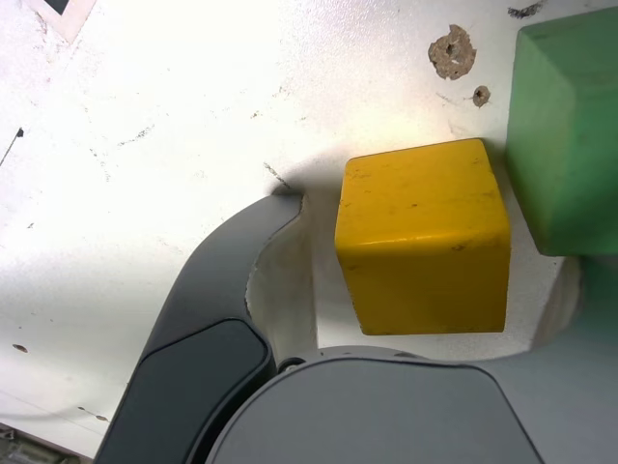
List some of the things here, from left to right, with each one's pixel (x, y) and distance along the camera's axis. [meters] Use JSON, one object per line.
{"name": "yellow cube", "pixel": [422, 235], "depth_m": 0.088}
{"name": "green cube", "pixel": [562, 148], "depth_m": 0.071}

